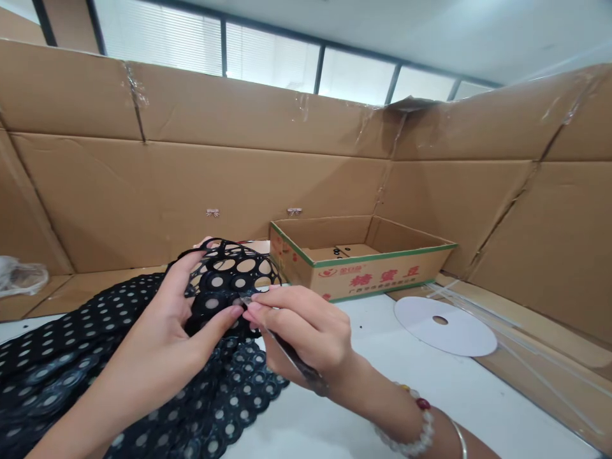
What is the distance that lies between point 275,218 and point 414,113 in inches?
22.26

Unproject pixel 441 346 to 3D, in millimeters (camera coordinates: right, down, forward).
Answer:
(249, 292, 428)

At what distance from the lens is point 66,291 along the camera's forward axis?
0.42 meters

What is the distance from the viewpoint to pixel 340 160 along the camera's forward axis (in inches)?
24.90

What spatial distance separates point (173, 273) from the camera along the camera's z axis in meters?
0.14

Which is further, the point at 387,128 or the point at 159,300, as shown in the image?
the point at 387,128

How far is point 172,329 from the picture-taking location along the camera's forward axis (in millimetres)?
130

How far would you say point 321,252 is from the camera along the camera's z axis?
741 millimetres

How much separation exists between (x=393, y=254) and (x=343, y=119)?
0.48m

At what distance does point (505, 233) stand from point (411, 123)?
17.76 inches

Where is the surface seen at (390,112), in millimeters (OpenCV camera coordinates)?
(234, -439, 607)

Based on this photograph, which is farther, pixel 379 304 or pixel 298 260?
pixel 379 304

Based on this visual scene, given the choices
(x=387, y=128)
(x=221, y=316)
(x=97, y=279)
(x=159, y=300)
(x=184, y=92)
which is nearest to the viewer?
(x=159, y=300)

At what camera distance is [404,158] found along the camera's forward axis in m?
0.66

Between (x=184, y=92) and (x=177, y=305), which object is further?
(x=184, y=92)

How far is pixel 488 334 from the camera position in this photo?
1.552 ft

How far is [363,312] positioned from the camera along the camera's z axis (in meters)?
0.50

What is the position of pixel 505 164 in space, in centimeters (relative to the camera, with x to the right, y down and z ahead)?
(40.9, -17.9, 48.0)

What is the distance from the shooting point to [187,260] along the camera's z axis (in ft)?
0.51

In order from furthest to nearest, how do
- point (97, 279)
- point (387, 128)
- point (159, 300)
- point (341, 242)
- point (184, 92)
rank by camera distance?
1. point (341, 242)
2. point (387, 128)
3. point (97, 279)
4. point (184, 92)
5. point (159, 300)

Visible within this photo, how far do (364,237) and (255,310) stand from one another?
2.398 ft

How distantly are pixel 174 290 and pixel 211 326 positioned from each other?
47 millimetres

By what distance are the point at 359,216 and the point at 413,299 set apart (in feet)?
1.23
